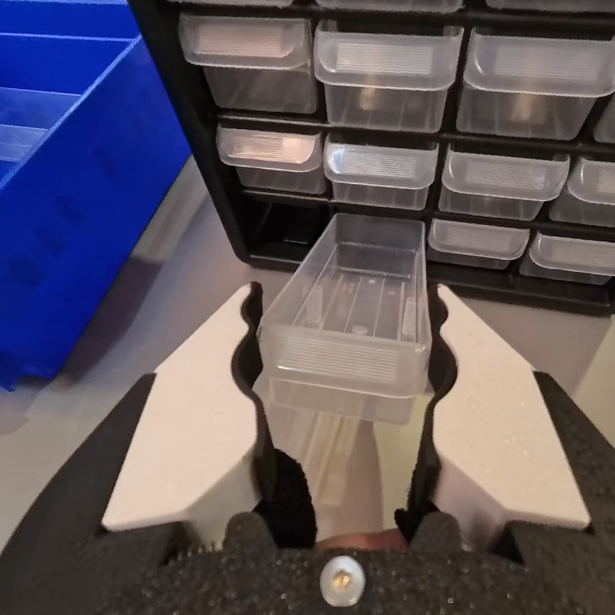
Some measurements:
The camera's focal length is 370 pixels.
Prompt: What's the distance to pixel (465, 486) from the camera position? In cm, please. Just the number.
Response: 6.1

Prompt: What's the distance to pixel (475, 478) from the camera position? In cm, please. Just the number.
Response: 6.2

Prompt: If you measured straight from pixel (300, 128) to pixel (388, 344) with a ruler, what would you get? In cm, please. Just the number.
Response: 13.3

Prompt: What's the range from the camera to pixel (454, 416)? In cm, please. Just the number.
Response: 7.4

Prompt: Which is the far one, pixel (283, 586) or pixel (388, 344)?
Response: pixel (388, 344)

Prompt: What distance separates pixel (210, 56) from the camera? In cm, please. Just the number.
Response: 16.7

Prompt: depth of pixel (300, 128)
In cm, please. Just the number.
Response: 19.4

